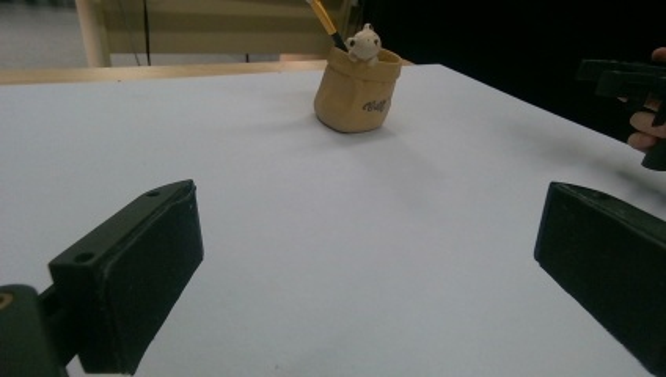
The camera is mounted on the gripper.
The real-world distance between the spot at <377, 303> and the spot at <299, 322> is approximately 5 centimeters.
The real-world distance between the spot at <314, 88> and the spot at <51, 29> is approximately 290 centimeters.
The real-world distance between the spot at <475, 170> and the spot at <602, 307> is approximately 30 centimeters.
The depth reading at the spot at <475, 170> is 36 centimeters.
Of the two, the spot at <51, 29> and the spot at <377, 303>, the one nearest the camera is the spot at <377, 303>.
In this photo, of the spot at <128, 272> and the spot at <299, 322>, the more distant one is the spot at <299, 322>.
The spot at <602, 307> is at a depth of 7 centimeters.
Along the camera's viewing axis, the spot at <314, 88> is 46 centimeters out.
